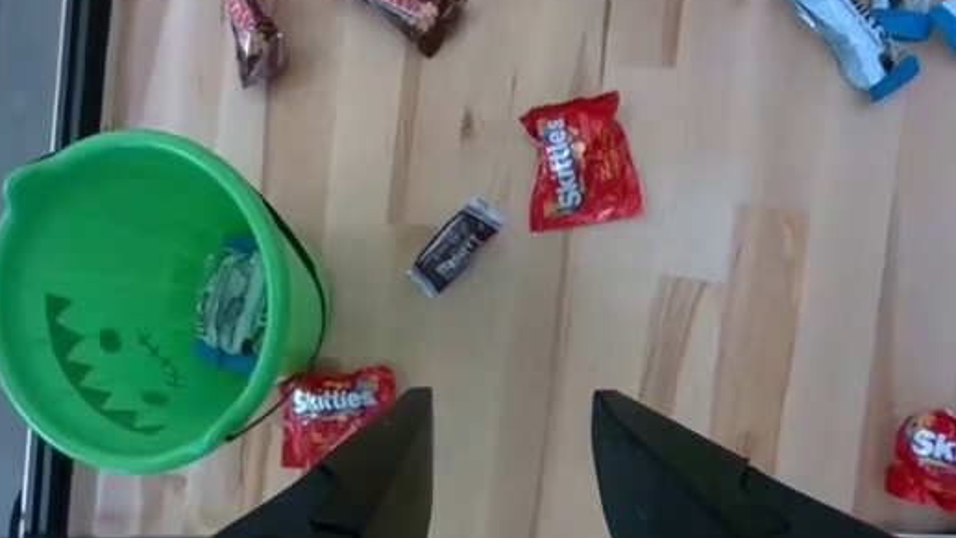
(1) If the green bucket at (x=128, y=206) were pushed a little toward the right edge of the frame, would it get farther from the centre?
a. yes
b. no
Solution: b.
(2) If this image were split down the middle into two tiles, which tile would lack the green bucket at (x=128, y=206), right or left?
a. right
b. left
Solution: a.
